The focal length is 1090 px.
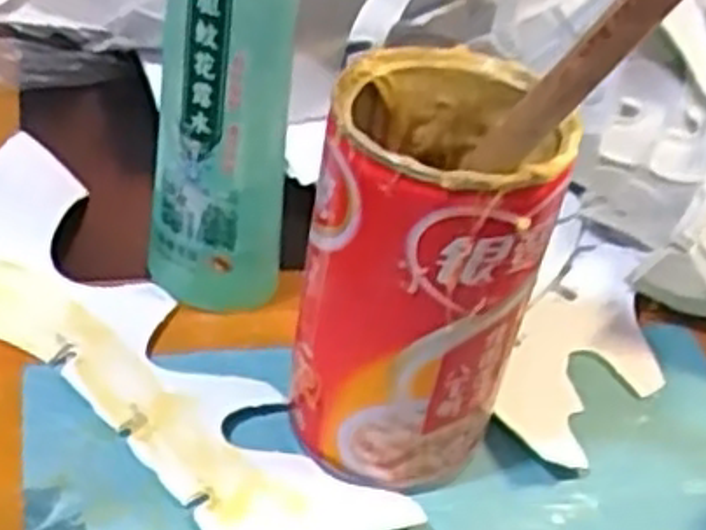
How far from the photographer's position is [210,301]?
1.301ft

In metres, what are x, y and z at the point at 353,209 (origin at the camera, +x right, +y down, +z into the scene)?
(0.000, -0.014, 0.277)

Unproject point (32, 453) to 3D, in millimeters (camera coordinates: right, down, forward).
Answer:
(-98, 58, 329)

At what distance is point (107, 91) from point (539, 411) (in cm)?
24.6

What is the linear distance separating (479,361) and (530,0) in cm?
14.7

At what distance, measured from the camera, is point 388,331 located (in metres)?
0.296

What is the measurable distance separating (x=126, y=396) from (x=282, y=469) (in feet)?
0.187

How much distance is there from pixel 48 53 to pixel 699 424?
305mm

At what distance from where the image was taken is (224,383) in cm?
35.6

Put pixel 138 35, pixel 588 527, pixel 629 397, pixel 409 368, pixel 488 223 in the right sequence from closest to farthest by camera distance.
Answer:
pixel 488 223, pixel 409 368, pixel 588 527, pixel 629 397, pixel 138 35

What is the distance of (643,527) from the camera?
338 mm

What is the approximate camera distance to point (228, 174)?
0.355m

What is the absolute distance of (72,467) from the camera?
1.073ft

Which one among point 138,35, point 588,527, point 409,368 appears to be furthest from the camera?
point 138,35

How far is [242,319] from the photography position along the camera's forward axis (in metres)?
0.389

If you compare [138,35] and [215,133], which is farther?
[138,35]

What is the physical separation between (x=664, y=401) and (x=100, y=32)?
281mm

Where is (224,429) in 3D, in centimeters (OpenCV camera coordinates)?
(-4.1, 5.2, 34.4)

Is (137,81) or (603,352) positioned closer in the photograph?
(603,352)

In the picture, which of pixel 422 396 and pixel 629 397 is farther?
pixel 629 397

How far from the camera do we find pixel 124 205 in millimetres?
462

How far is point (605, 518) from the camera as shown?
340mm

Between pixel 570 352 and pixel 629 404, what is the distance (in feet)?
0.089
